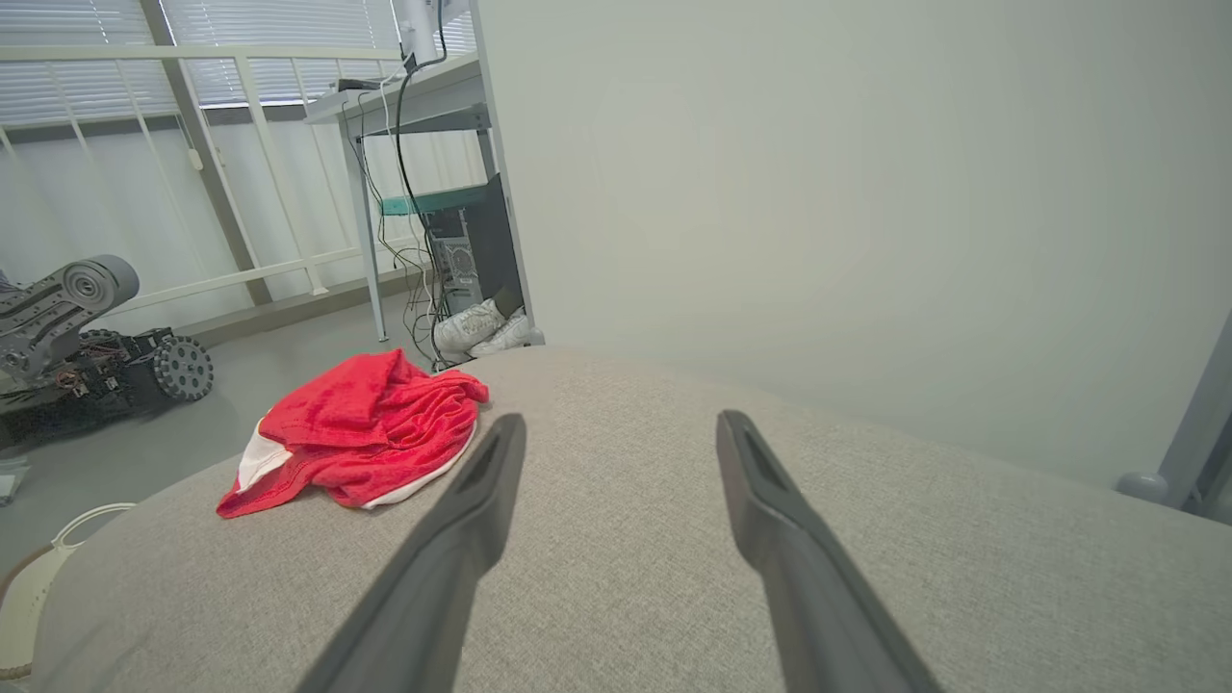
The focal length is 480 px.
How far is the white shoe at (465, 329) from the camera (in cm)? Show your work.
Physical size ≈ 19.3 cm
Edges: (436, 345), (499, 312)
Size in pixels = √((499 - 436)² + (345 - 312)²) = 71 px
Distance = focal length · physical size / size in pixels = 480 · 19.3 / 71 = 130.5 cm
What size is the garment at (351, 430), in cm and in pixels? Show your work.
Physical size ≈ 17.7 cm
Edges: (252, 437), (475, 423)
Size in pixels = √((475 - 252)² + (437 - 423)²) = 223 px
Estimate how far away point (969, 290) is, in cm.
49.5
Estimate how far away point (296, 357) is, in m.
1.821
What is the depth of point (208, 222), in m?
1.904
